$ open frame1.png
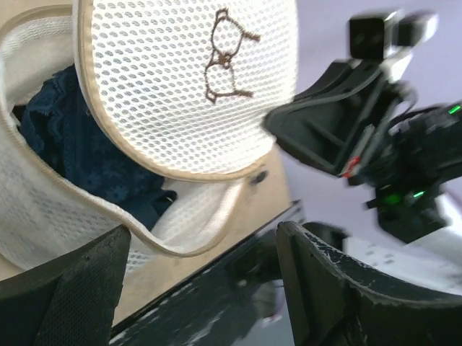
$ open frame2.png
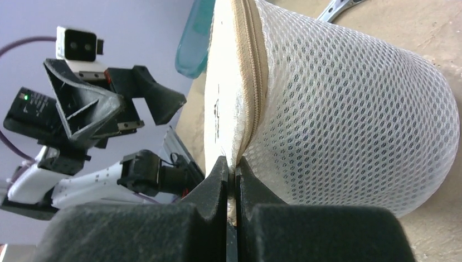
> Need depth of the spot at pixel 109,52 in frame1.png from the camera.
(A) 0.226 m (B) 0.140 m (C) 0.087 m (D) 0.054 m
B
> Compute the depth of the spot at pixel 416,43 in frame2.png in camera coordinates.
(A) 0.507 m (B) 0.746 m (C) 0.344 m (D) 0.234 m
D
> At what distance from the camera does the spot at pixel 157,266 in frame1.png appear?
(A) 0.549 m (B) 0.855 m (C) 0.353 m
C
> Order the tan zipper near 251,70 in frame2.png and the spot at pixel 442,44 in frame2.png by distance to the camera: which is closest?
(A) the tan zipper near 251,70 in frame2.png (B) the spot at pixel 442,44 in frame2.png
A
